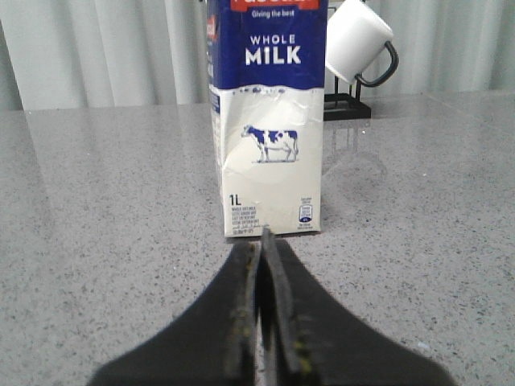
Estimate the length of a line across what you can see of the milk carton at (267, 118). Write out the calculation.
Physical size ≈ 7.6 cm
Edges: (212, 118), (322, 118)
Apparent size = 322 - 212 = 110 px
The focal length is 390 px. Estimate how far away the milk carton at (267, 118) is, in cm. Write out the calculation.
Distance = focal length · physical size / apparent size = 390 · 7.6 / 110 = 26.9 cm
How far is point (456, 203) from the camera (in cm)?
33.7
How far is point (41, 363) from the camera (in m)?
0.199
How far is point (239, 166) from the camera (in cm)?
27.1
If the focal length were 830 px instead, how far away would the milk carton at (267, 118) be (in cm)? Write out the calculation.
Distance = focal length · physical size / apparent size = 830 · 7.6 / 110 = 57.3 cm
